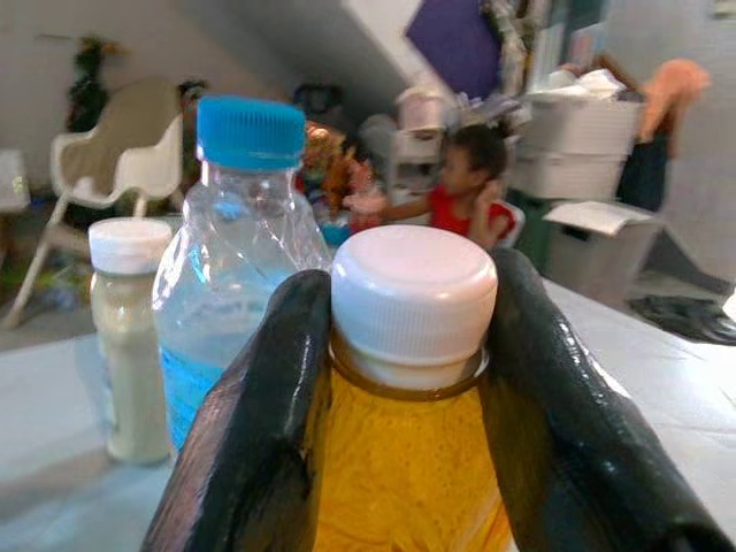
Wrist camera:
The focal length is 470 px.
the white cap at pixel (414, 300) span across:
3 cm.
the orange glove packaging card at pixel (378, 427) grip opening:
Not found.
